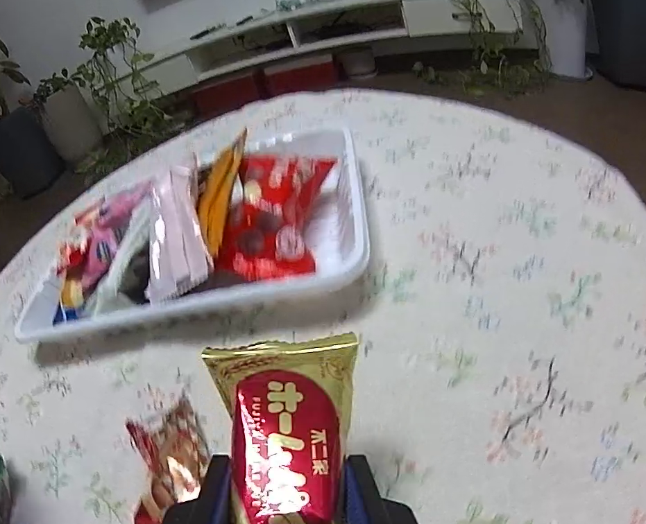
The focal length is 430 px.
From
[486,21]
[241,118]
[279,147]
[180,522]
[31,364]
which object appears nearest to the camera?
[180,522]

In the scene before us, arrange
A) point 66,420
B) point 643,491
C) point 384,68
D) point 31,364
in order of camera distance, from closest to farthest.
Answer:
1. point 643,491
2. point 66,420
3. point 31,364
4. point 384,68

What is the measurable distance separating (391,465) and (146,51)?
2.382 metres

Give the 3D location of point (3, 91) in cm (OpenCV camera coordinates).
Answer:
(-182.1, -117.3, 188.7)

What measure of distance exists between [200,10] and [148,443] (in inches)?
90.97

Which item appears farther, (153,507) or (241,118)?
(241,118)

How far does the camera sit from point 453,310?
23.2 cm

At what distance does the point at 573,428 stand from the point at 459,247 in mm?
137

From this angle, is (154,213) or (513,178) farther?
(513,178)

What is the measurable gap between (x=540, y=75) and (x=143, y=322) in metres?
1.993

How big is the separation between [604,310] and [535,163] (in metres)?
0.162

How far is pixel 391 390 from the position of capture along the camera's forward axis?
203mm

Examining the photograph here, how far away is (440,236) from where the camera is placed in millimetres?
280

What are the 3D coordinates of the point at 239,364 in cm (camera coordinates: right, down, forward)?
(-2.6, 3.1, 12.5)

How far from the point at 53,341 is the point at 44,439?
0.300ft

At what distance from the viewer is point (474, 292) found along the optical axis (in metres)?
0.239

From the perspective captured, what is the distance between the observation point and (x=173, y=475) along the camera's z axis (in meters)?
0.172

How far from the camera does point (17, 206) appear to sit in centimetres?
220.0

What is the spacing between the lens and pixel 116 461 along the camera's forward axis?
20.1cm

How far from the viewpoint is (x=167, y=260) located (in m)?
0.248

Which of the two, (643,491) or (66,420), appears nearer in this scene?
(643,491)

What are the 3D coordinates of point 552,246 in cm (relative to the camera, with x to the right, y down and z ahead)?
(15.0, -1.8, 25.3)

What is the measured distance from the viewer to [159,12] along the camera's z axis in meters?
1.882
